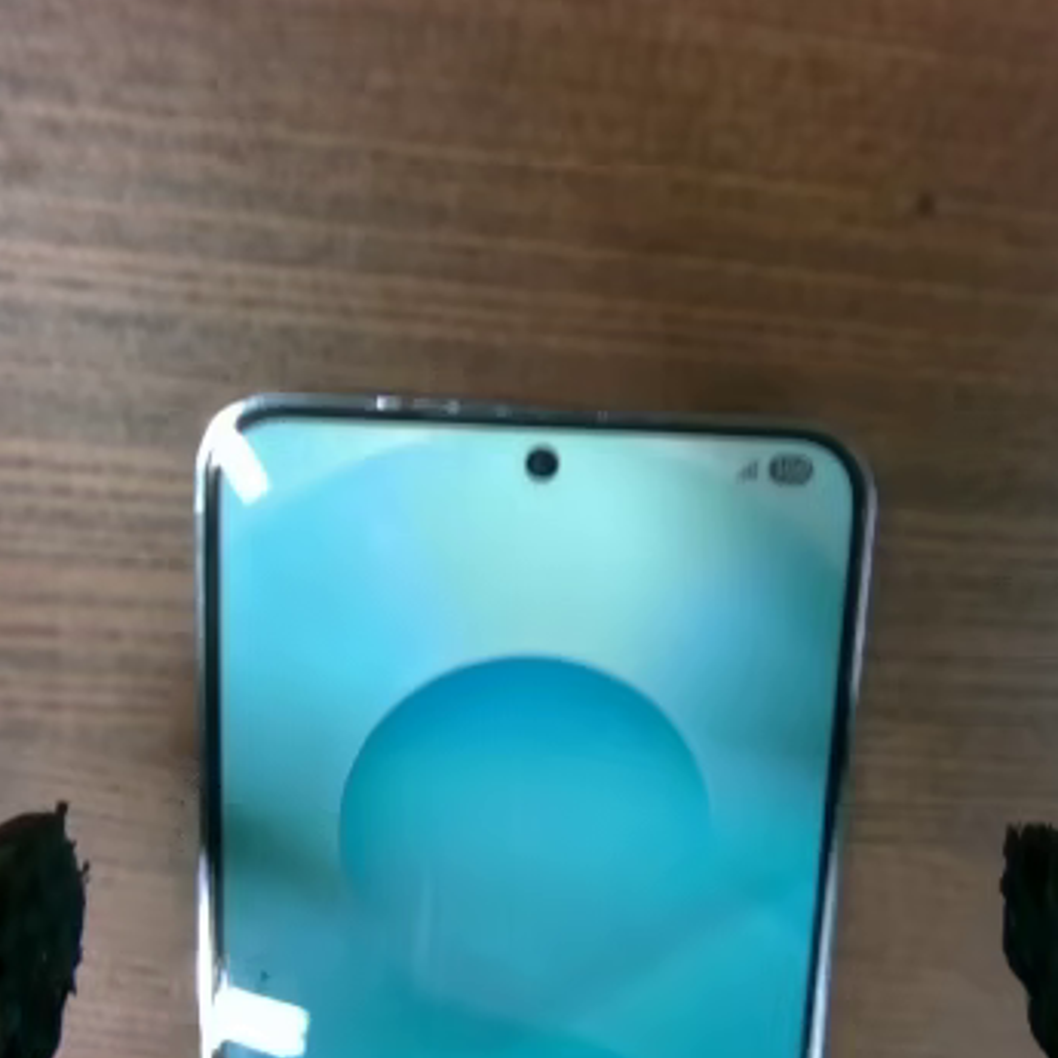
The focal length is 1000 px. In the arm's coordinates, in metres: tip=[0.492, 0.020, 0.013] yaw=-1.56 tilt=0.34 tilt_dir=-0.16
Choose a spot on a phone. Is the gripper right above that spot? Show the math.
Phone: at (532, 596)
Where the gripper would land: (545, 802)
Error right in the picture ≈ -0.002 m
Error up in the picture ≈ 0.024 m
Picture right, in the arm's axes = (cos(yaw), sin(yaw)) = (cos(-1.56), sin(-1.56)) = (0.011, -1.000)
Picture up, in the arm's axes = (-sin(yaw), cos(yaw)) = (1.000, 0.011)
Move = error right × picture right + error up × picture up = -0.002 × (0.011, -1.000) + 0.024 × (1.000, 0.011) = (0.024, 0.002) m
Goal = tip + move = (0.492, 0.020) + (0.024, 0.002) = (0.516, 0.022) m
Distance to move = √(0.024² + 0.002²) = 0.024 m
Lined up (within 0.02 m)? 0.024 ≥ 0.02, so no
